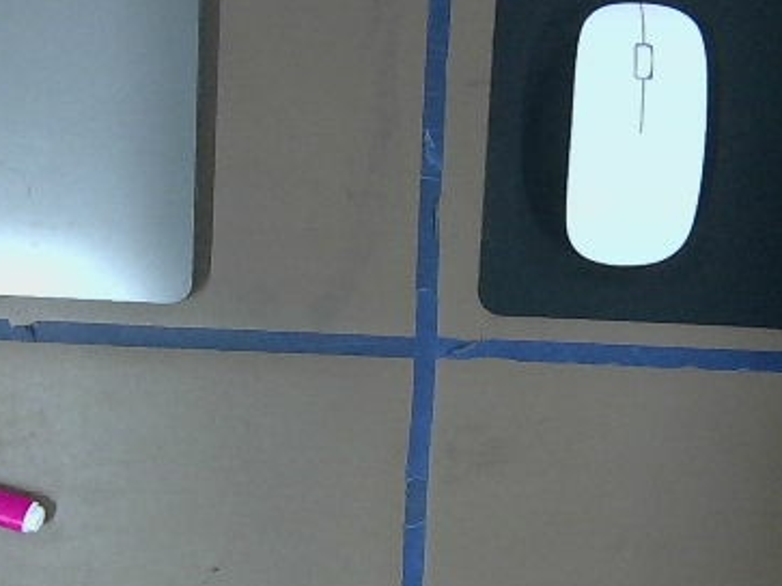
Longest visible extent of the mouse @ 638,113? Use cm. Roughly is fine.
~11 cm.
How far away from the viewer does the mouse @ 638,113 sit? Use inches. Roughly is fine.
~17 in.
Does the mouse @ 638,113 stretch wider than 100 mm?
No.
